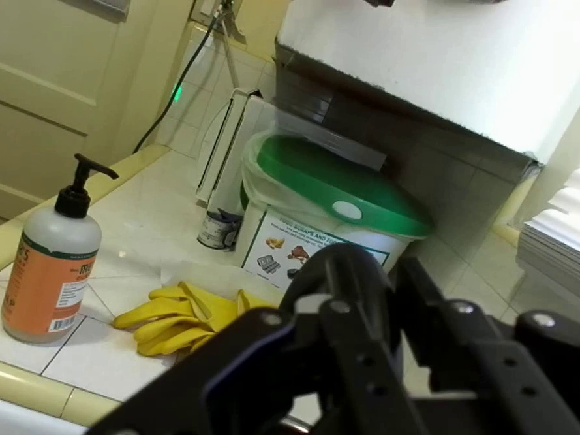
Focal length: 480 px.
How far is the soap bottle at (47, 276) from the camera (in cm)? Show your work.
Physical size ≈ 18.0 cm
Endpoints: (27, 342), (86, 158)
Size in pixels = √((86 - 27)² + (342 - 158)²) = 193 px
Depth = focal length · physical size / size in pixels = 480 · 18.0 / 193 = 44.8 cm
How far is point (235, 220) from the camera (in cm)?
85.6
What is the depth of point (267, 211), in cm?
66.8
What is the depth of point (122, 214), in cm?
81.5
